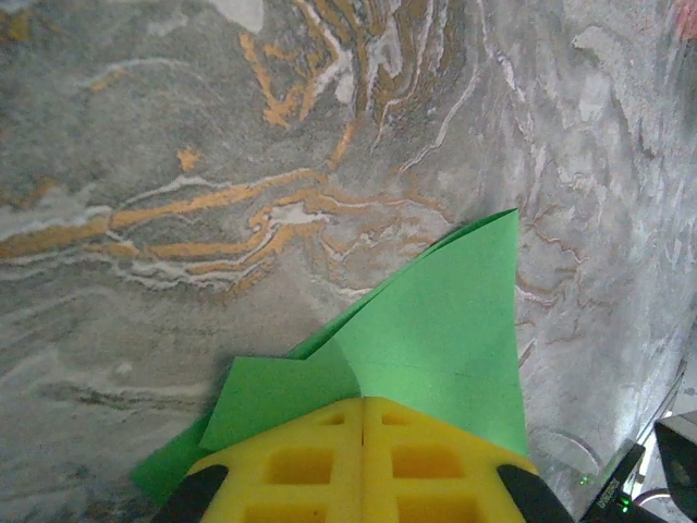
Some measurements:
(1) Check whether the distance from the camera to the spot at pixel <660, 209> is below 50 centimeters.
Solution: Yes
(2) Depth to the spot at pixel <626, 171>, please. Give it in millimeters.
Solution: ~178 millimeters
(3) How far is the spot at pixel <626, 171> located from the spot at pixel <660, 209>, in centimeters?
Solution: ~8.3 centimeters
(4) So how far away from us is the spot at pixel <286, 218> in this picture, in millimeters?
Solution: ~67 millimeters
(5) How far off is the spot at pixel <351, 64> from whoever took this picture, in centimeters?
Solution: ~6.8 centimeters
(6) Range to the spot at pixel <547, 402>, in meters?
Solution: ~0.187 meters
